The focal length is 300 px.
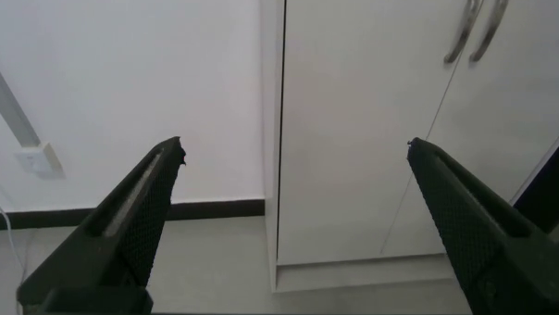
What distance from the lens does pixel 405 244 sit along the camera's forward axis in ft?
1.984

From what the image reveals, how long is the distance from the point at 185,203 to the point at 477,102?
0.626 meters

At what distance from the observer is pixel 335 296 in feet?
2.197

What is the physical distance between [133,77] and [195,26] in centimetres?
15.2

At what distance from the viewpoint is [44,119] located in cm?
57.4

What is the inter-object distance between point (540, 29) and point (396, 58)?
0.167 meters

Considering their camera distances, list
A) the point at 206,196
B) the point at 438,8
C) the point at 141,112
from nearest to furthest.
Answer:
the point at 438,8 → the point at 141,112 → the point at 206,196

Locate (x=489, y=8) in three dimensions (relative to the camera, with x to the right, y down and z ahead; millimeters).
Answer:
(225, -160, 325)

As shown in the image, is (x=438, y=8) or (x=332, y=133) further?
(x=332, y=133)

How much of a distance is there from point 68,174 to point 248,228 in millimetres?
429

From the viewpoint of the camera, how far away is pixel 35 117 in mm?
570

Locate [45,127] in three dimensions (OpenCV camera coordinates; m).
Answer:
(-0.469, -0.060, 0.585)

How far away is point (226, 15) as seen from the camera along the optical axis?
51.1 cm

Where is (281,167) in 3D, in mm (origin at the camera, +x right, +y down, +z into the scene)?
(2, 13, 422)

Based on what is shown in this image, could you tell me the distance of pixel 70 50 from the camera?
0.510m

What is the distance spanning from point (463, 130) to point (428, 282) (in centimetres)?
45.1

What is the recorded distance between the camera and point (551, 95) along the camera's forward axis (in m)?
0.401

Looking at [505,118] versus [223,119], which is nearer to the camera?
[505,118]

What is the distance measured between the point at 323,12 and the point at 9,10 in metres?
0.510

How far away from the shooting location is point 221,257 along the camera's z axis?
0.711 metres

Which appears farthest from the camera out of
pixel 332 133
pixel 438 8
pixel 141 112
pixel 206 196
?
pixel 206 196

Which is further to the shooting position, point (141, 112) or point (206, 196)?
point (206, 196)

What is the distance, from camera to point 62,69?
1.723 feet
